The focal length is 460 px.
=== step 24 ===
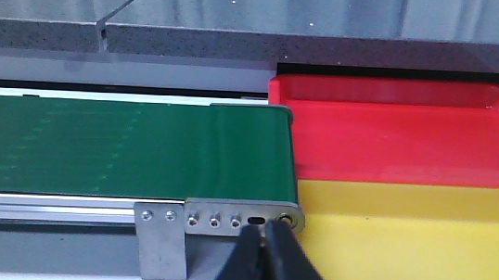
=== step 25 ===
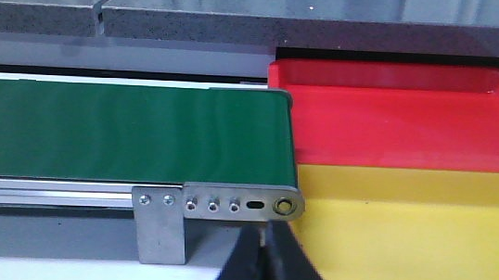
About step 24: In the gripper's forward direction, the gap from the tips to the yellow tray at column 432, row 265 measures 19.9 cm.
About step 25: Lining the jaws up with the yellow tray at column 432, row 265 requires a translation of 12.1 cm to the right and 13.8 cm down.
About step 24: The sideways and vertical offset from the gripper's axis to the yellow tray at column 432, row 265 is 12.6 cm to the right and 14.8 cm down.
